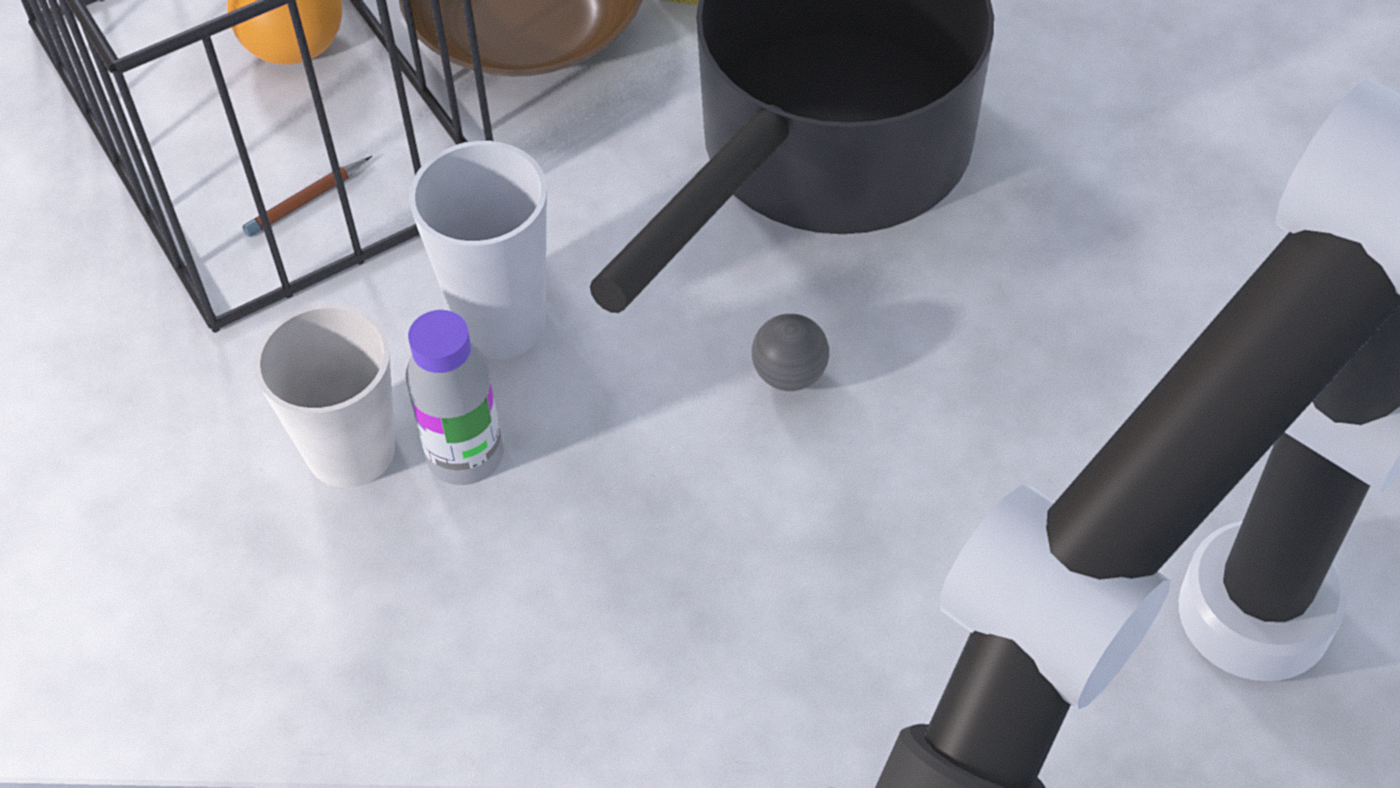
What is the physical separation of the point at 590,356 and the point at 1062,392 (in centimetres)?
26.3

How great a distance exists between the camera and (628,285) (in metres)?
0.95

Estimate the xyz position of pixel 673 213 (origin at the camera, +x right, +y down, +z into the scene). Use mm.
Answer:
(-14, -93, 990)

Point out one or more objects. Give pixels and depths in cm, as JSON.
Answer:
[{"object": "ball", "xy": [790, 352], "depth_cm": 103.1}, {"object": "bottle", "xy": [452, 399], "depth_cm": 97.0}]

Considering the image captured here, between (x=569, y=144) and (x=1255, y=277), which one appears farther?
(x=569, y=144)

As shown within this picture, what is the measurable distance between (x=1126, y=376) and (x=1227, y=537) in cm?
13.3

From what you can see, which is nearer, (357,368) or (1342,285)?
(1342,285)

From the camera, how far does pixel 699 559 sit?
1.00 m

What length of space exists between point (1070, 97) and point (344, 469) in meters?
0.50

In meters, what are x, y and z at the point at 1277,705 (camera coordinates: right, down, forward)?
(0.285, 0.154, 0.949)

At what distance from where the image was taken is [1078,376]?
3.494 ft

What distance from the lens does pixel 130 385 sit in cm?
107.6

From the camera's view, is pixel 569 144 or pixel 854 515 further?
pixel 569 144

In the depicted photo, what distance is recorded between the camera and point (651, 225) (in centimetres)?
98.4

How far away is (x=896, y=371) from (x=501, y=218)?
9.25 inches

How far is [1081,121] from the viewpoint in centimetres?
117.4

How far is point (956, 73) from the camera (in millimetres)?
1178

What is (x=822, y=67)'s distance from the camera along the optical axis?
1.20 m
